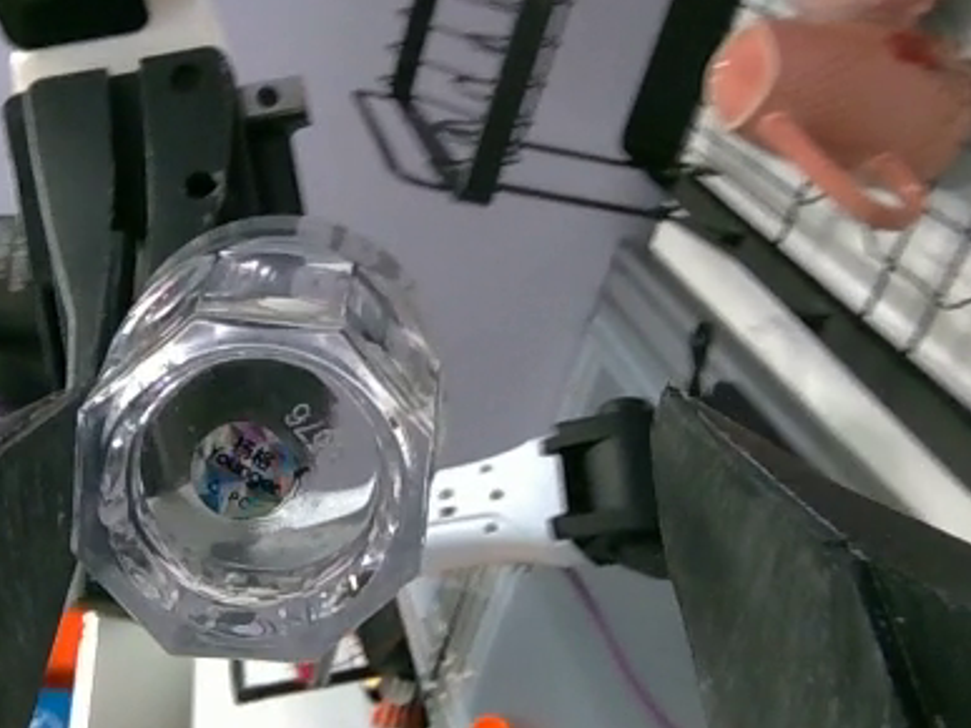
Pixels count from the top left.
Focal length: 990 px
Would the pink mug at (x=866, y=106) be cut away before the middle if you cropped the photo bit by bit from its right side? Yes.
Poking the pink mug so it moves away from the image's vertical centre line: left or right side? Left.
